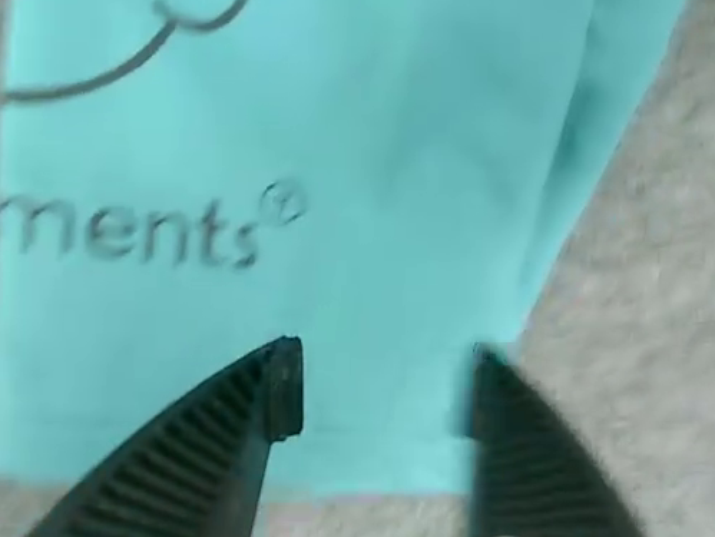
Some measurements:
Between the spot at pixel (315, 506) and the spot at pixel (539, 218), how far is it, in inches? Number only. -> 4.7
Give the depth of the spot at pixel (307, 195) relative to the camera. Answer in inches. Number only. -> 7.3
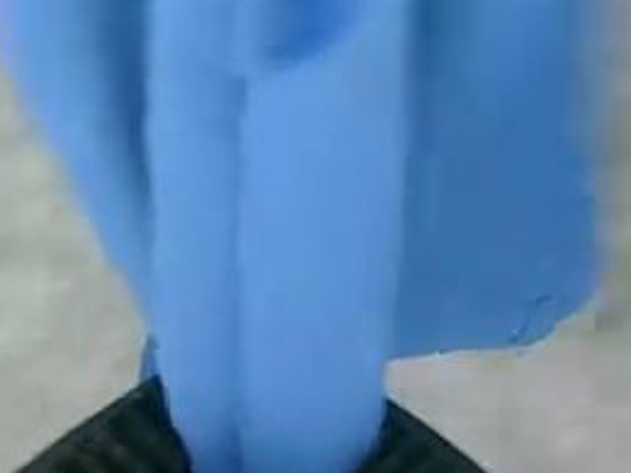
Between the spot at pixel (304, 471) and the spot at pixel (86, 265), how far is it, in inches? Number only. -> 5.0
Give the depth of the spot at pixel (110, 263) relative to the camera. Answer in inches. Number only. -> 9.1
